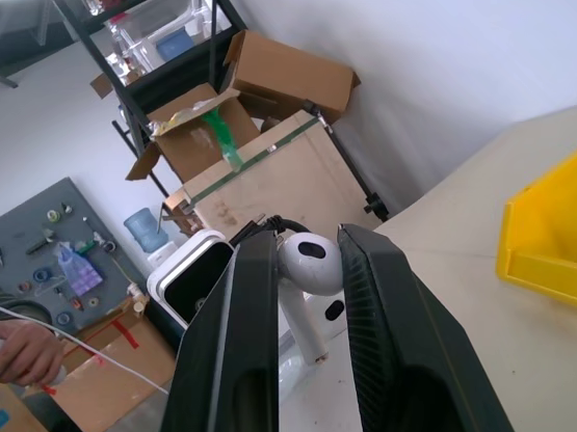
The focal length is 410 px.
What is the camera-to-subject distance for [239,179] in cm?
111.8

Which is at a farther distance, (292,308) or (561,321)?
(561,321)

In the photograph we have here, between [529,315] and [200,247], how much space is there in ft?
1.042

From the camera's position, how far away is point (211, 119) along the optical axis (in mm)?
1074

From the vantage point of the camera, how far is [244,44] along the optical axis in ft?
3.681

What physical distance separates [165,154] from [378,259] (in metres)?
1.114

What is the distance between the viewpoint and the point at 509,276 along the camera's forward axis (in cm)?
34.9

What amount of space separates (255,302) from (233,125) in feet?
3.637

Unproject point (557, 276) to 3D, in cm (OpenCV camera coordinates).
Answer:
(20.1, 4.6, 30.3)

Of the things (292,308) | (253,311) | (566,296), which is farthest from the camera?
(566,296)

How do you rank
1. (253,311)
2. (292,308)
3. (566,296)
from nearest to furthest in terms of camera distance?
1. (253,311)
2. (292,308)
3. (566,296)

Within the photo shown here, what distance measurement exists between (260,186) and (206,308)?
1.069 meters

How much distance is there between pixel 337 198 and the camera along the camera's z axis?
1.178m

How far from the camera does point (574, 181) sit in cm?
37.1

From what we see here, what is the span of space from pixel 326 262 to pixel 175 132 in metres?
1.096

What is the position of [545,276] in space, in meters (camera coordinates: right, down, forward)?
(0.199, 0.047, 0.315)

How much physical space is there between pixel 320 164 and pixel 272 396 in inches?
44.36

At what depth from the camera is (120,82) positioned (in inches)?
54.05

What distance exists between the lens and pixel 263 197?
3.720 ft

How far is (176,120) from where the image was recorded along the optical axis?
1.072 metres

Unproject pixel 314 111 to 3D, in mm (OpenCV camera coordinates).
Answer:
(72, -289, 1135)

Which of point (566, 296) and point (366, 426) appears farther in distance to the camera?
point (566, 296)
